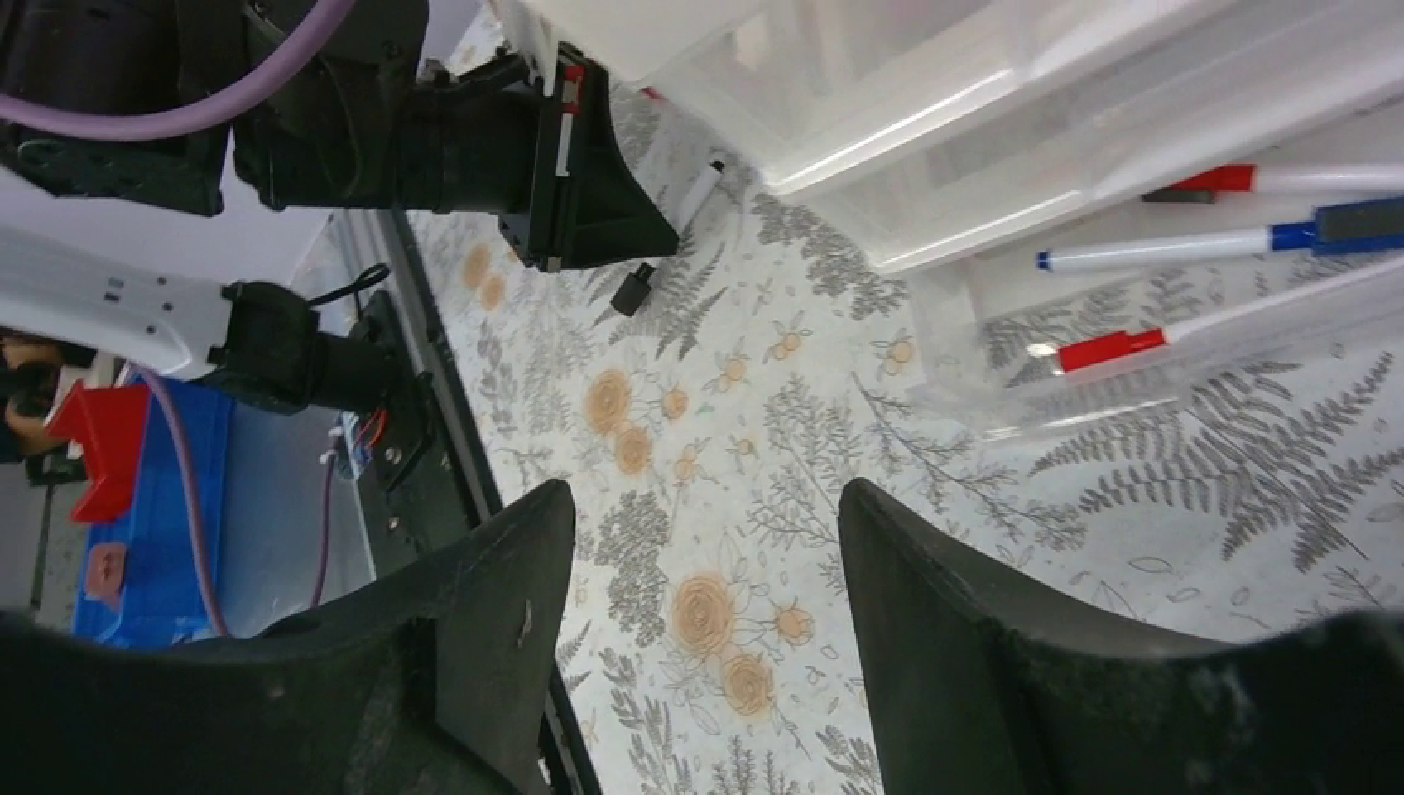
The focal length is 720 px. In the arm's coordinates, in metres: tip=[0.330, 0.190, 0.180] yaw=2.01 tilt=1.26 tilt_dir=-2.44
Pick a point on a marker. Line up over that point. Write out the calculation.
Marker: at (1358, 227)
Spot straight below the gripper: (993, 551)
Error right in the picture ≈ 0.125 m
Error up in the picture ≈ 0.086 m
Picture right, in the arm's axes = (cos(yaw), sin(yaw)) = (cos(2.01), sin(2.01)) = (-0.425, 0.905)
Picture up, in the arm's axes = (-sin(yaw), cos(yaw)) = (-0.905, -0.425)
Move = error right × picture right + error up × picture up = 0.125 × (-0.425, 0.905) + 0.086 × (-0.905, -0.425) = (-0.131, 0.077) m
New position = tip + move = (0.330, 0.190) + (-0.131, 0.077) = (0.199, 0.267) m
Length of the move = √((-0.131)² + 0.077²) = 0.152 m
Lined up to begin with (within 0.02 m)? 0.152 ≥ 0.02, so no
